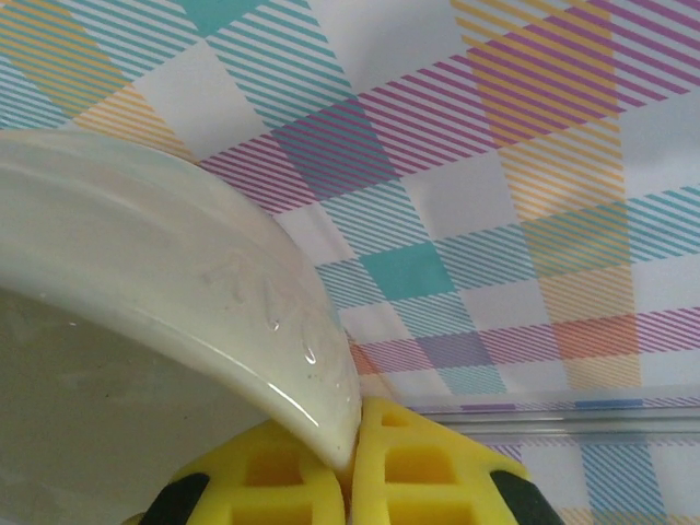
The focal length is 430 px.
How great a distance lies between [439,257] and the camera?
0.467 meters

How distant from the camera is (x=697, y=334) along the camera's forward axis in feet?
1.588

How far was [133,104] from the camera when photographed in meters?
0.383

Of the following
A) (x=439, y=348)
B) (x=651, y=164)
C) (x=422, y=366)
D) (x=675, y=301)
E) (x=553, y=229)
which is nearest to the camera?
(x=651, y=164)

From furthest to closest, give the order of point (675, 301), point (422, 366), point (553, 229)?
point (422, 366) > point (675, 301) > point (553, 229)

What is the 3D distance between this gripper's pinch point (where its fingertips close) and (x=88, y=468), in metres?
0.087

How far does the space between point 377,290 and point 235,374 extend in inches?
18.67

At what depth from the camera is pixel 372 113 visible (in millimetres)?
351

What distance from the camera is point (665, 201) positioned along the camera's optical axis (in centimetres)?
36.4

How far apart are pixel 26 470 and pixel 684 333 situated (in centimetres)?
60.3

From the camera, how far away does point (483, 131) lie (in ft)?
1.132

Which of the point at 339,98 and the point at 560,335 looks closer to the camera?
the point at 339,98

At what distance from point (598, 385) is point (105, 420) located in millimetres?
656

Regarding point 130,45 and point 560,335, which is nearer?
point 130,45

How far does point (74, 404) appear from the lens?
120 millimetres

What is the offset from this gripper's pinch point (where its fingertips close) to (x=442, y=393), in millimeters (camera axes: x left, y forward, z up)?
(-162, 613, -178)

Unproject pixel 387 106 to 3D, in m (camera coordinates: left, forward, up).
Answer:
(-0.035, 0.344, 0.126)

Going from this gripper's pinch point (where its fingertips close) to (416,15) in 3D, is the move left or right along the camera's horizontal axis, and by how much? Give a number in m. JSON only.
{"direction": "right", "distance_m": 0.048}

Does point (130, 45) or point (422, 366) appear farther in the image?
point (422, 366)

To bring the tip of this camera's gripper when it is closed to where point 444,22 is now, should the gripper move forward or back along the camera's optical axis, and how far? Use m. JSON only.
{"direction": "forward", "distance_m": 0.197}

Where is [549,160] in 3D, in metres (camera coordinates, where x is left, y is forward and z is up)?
(-0.170, 0.354, 0.086)

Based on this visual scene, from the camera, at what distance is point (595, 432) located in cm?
64.7

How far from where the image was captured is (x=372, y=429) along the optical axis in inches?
3.02

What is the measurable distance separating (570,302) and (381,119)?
0.306 m

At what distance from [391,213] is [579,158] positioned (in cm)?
17.1

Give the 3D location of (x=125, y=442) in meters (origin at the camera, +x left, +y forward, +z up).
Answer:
(0.064, 0.125, -0.052)

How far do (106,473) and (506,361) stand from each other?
56.5cm
